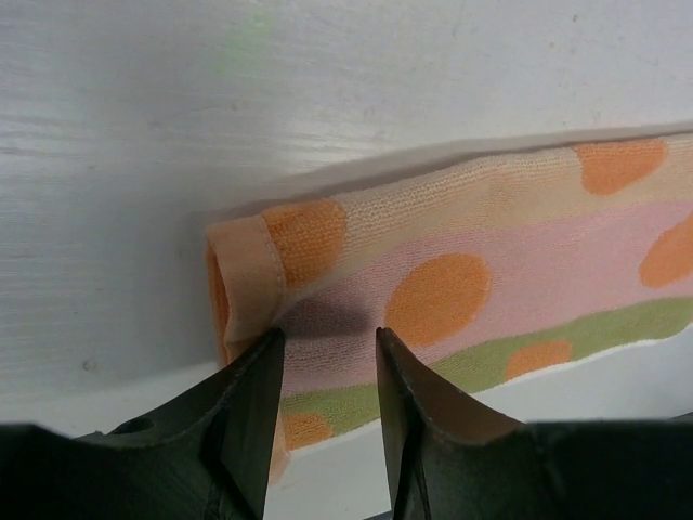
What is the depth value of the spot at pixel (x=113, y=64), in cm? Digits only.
9.2
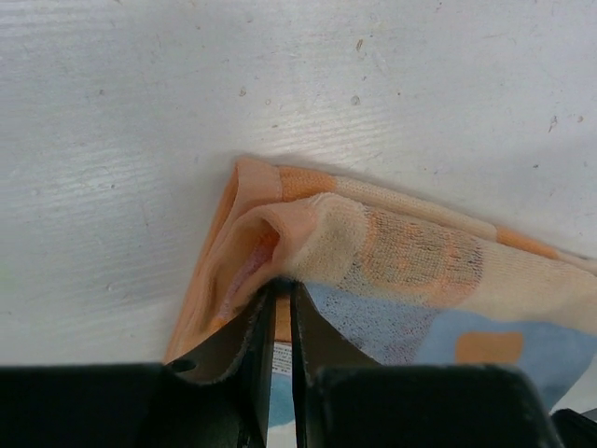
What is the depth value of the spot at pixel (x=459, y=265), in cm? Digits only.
16.2
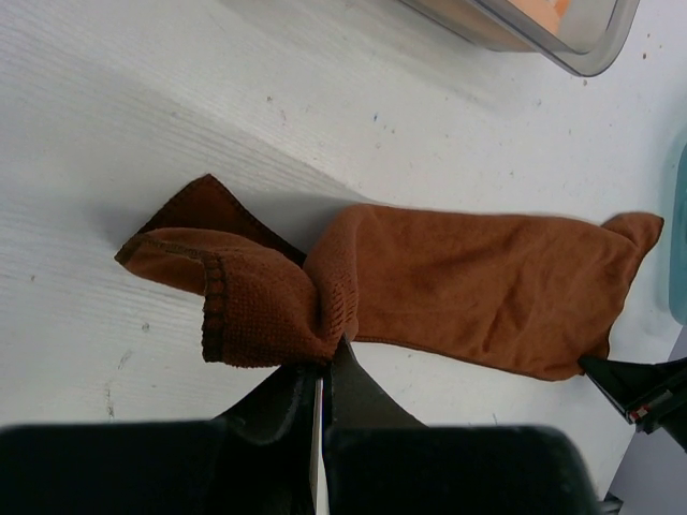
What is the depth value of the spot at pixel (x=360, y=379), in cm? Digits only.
9.5
